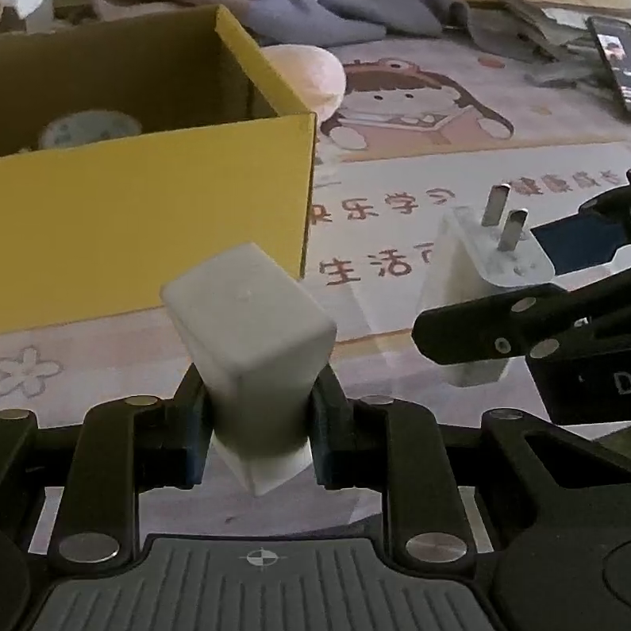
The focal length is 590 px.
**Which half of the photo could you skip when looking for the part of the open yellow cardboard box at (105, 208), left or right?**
right

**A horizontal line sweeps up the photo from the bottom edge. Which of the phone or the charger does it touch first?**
the charger

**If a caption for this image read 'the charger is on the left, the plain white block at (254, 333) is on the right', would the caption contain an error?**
yes

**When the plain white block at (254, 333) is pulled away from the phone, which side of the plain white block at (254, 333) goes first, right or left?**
left

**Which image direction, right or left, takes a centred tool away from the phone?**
left

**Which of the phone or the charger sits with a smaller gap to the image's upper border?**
the phone

